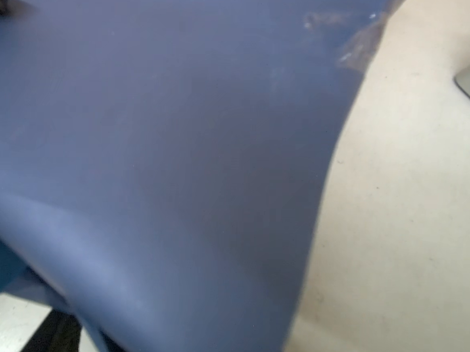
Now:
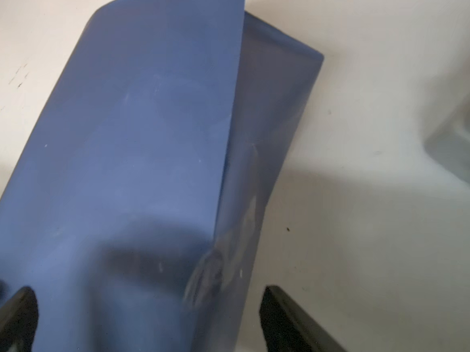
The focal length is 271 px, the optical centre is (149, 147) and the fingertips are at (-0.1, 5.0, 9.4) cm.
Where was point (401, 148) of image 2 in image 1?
[435, 76]
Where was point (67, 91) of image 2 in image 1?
out of view
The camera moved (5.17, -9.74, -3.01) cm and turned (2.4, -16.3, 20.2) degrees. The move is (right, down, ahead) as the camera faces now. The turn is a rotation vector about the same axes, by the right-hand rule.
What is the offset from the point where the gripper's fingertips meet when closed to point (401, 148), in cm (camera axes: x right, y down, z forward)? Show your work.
In image 1: (435, 76)
Lens distortion: small
With the camera's turn undone = (435, 76) rotated by (-2.4, 16.3, -20.2) degrees = (591, -93)
Shift in y = -93 - 148 = -241 px
Pixels from centre = -93 - 147 = -240 px
Depth = (focal length * move down - pixels from centre * move ahead) / shift = (271 * (-9.74) - (-240) * (-3.01)) / (-241) = (-2639.54 - 722.4) / (-241) = -3361.94 / (-241) = 13.9 cm
Right of the camera = (x - centre x) * depth / focal length = (401 - 149) * 13.9 / 271 = 12.9 cm
Down from the camera = (y - centre y) * depth / focal length = (148 - 147) * 13.9 / 271 = 0.1 cm
Offset = (right, down, depth) - fingertips = (12.9, 0.1, 13.9) - (-0.1, 5.0, 9.4) = (13.0, -4.9, 4.5) cm
Between the fingers? no
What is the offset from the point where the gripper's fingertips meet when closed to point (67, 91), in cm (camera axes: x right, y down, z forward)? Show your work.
In image 1: out of view, so can't triangulate
Estimated depth ~ 15.8 cm
Right of the camera ~ -4.8 cm
Down from the camera ~ -3.1 cm
Offset = (right, down, depth) - fingertips = (-4.8, -3.1, 15.8) - (-0.1, 5.0, 9.4) = (-4.7, -8.1, 6.4) cm
Between the fingers? no
